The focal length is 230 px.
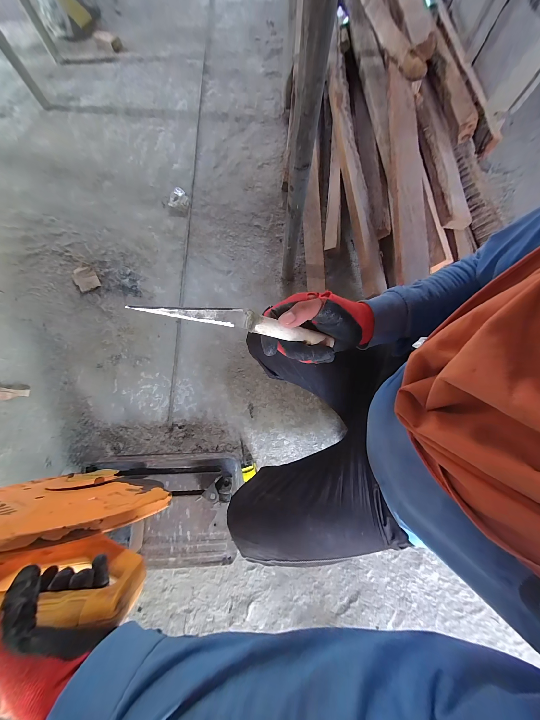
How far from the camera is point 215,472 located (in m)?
0.670

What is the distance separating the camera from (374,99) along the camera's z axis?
89.0 cm

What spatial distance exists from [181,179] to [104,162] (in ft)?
1.197

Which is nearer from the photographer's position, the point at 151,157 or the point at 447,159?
the point at 447,159

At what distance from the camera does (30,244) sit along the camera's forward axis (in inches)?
37.19

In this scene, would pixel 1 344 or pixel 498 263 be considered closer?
pixel 498 263

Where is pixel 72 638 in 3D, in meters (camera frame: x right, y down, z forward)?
(-0.184, 0.259, 0.216)

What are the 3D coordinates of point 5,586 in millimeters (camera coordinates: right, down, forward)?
(-313, 268, 275)

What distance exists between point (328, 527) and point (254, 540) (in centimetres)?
13.9

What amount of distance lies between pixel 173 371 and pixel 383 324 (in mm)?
711

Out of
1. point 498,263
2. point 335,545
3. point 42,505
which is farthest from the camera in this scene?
point 335,545

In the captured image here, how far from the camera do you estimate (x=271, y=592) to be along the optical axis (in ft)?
2.144

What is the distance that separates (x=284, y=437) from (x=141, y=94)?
1750 millimetres

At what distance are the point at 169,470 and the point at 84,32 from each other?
2369 millimetres

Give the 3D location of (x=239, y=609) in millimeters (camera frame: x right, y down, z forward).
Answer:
(-84, 692, 644)

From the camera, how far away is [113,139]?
3.781 ft

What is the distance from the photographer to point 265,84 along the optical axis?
3.926ft

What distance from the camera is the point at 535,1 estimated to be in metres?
0.694

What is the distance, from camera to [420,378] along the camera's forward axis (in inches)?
9.60

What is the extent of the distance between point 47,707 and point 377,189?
1.295 m

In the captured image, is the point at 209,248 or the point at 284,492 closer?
the point at 284,492

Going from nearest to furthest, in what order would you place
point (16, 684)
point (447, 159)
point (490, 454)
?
point (490, 454), point (16, 684), point (447, 159)

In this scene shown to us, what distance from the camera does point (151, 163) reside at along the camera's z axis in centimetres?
103.3
